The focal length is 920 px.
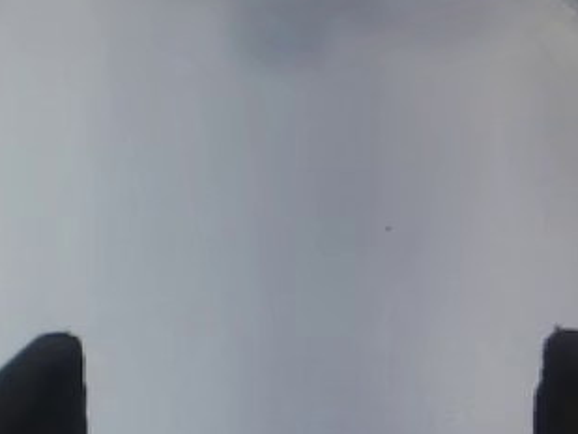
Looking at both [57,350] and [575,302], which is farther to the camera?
[575,302]

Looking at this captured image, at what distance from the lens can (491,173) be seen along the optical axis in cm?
29.1

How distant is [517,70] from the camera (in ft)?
0.94

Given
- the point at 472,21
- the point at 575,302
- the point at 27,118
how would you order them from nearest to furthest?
1. the point at 27,118
2. the point at 472,21
3. the point at 575,302

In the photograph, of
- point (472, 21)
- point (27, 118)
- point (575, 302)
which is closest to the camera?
point (27, 118)

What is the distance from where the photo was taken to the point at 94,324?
268 mm

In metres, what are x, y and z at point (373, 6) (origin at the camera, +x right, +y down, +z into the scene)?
(0.025, -0.063, 0.274)

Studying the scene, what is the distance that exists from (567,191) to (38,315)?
16.9cm

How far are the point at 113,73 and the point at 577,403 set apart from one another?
185 millimetres

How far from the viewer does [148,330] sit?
27.2 centimetres

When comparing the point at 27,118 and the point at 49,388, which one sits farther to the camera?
the point at 27,118

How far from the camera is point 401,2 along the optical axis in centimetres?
27.5

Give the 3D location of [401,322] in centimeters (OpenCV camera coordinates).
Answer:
(3.5, 3.3, 29.1)

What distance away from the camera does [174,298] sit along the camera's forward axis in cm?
27.2

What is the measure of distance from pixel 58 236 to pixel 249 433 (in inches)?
3.27

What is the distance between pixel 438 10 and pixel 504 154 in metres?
0.05

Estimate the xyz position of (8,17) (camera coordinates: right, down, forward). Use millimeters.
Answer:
(-77, -54, 250)

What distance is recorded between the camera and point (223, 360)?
0.915 ft

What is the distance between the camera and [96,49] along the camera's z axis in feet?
0.84

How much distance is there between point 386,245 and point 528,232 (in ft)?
0.16

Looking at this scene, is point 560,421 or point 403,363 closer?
point 560,421

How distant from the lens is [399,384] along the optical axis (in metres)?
0.29

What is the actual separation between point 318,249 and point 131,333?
6.1 cm
